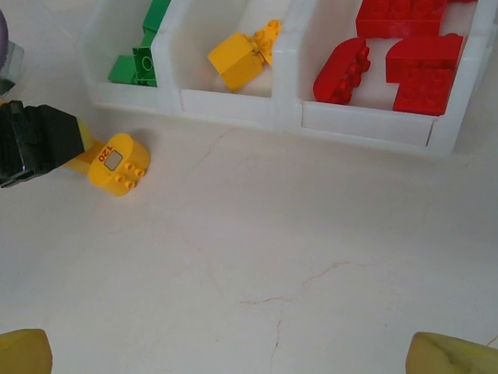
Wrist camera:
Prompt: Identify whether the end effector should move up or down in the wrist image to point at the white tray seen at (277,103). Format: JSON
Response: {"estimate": "up"}

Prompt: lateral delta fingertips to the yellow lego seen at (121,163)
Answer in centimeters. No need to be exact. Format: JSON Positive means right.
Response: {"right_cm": -11}

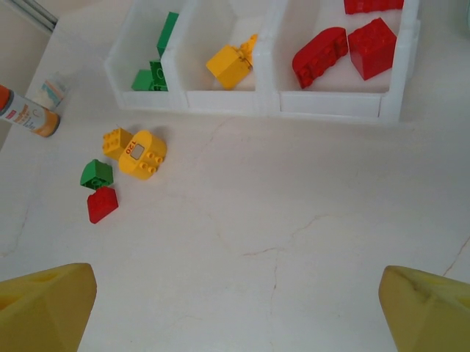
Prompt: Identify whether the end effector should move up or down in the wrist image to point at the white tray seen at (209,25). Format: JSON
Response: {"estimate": "up"}

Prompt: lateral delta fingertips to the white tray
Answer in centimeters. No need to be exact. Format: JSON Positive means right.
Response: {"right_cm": -4}

